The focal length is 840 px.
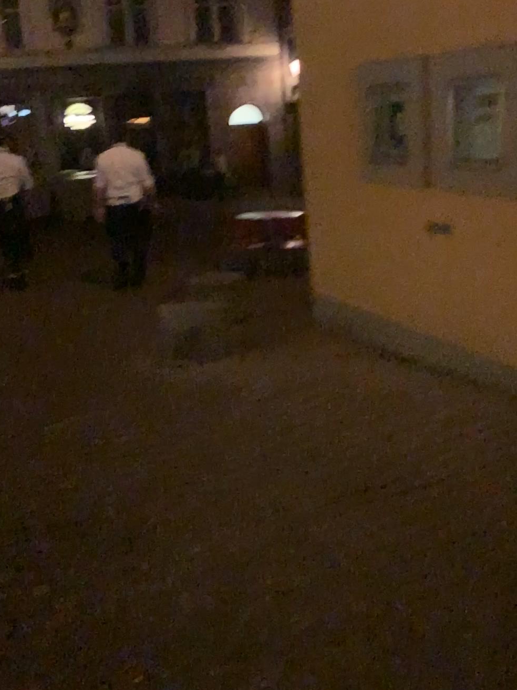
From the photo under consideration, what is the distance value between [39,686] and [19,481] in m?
1.57

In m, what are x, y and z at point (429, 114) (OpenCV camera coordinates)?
(0.87, -1.17, 4.21)

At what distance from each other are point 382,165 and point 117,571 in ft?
9.07

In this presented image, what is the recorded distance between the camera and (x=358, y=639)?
2507mm

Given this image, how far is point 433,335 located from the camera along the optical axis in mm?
4740

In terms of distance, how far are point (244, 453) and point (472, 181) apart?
1.74m

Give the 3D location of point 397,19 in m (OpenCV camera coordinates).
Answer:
(0.77, -1.81, 4.59)

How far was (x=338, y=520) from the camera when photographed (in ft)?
10.7

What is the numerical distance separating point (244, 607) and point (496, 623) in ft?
2.59

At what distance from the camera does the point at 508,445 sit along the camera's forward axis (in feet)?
12.4

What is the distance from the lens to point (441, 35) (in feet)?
14.0

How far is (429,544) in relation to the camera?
3.02 metres

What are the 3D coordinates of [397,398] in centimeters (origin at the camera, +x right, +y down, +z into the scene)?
(76, 29, 455)

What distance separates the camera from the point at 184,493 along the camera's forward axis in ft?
11.9

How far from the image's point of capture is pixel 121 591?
286cm

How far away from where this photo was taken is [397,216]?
4763mm
